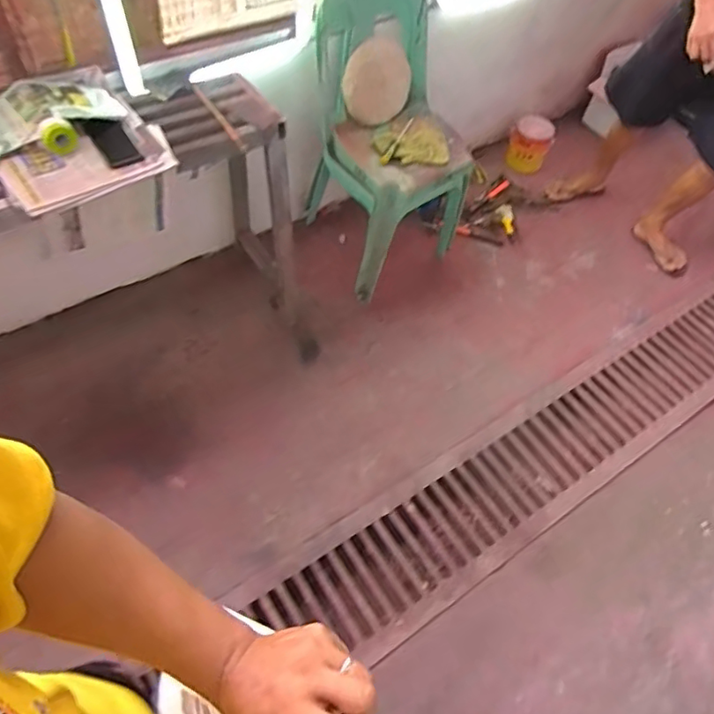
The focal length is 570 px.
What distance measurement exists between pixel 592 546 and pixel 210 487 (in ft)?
3.482

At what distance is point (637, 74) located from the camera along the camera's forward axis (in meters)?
1.945

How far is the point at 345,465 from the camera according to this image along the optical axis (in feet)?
5.377

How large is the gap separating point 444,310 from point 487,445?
20.32 inches

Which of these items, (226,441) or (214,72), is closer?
(214,72)

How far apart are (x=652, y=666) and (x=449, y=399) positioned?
0.860 meters

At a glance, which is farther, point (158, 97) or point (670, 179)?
point (670, 179)

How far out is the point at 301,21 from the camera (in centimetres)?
156.0

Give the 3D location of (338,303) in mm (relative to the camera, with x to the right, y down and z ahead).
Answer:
(-61, -181, 1936)

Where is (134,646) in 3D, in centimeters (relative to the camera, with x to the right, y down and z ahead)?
(-17.0, 22.2, 43.8)

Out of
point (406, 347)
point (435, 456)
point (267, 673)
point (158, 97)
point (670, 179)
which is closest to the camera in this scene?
point (267, 673)

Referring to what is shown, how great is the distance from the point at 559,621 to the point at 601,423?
638 mm

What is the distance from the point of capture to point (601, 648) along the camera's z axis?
1418mm

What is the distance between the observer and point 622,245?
88.05 inches

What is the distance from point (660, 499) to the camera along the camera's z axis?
1.639m

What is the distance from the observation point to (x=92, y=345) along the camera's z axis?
1829mm

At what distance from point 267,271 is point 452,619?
1.173 m

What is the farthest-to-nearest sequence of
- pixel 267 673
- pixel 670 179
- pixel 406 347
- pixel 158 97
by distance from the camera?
pixel 670 179, pixel 406 347, pixel 158 97, pixel 267 673

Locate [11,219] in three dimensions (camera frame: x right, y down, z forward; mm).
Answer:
(-719, -287, 1188)

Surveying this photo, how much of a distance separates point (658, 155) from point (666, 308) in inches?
24.09

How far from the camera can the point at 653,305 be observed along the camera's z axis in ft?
6.772

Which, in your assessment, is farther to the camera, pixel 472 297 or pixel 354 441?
pixel 472 297

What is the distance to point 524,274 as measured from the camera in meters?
2.158
